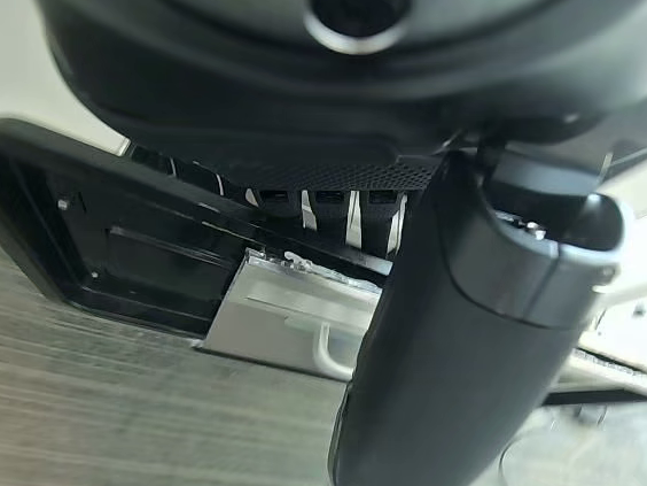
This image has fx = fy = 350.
The z-distance from the camera to the spot at pixel [4, 400] is 0.54 metres.
For the spot at pixel [220, 31] versus the spot at pixel [386, 417], closer to the camera is the spot at pixel [220, 31].
The spot at pixel [99, 440] lies at roughly 0.56 metres from the camera.
The range from the camera to the spot at pixel [539, 294] is 0.05 metres.
The range from the camera to the spot at pixel [484, 390] is 0.06 metres.
Straight-line distance, the spot at pixel [484, 390] to the spot at pixel [347, 462]: 0.04 metres.
Between the spot at pixel [220, 31] and the spot at pixel [539, 294], the distance is 0.06 metres.
